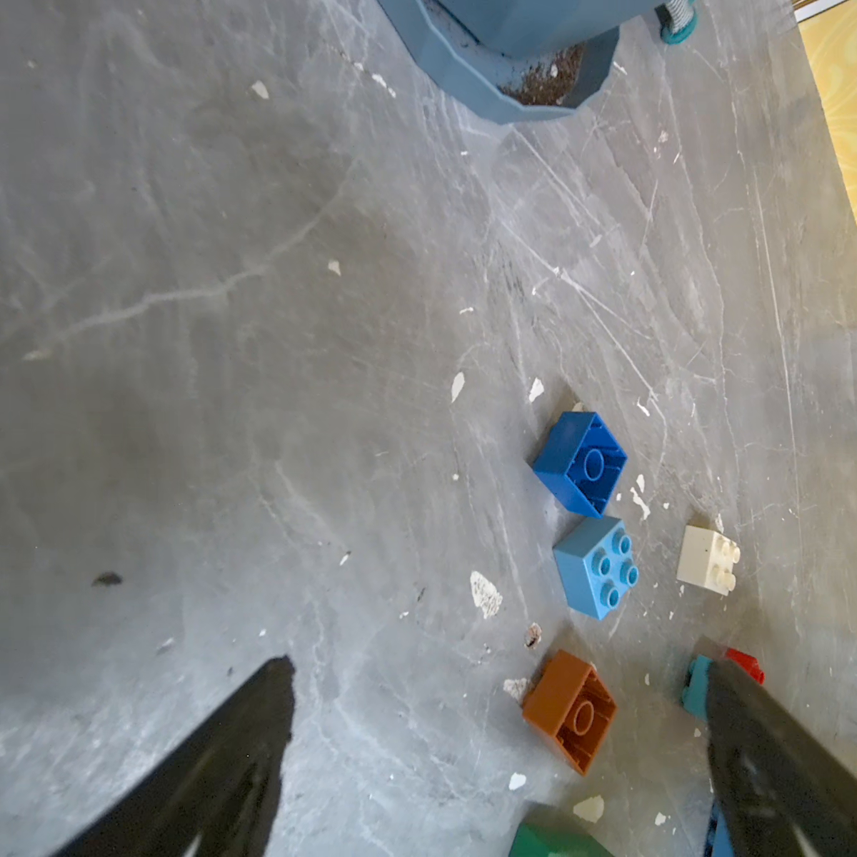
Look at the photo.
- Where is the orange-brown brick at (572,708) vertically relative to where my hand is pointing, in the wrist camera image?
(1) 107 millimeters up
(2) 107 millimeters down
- 2
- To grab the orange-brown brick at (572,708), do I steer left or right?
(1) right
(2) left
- 1
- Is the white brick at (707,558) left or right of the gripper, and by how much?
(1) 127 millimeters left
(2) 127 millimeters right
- 2
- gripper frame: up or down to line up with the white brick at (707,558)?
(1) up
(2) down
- 2
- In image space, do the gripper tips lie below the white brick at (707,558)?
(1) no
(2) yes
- 2
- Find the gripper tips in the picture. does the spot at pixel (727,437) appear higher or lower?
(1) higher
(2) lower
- 1
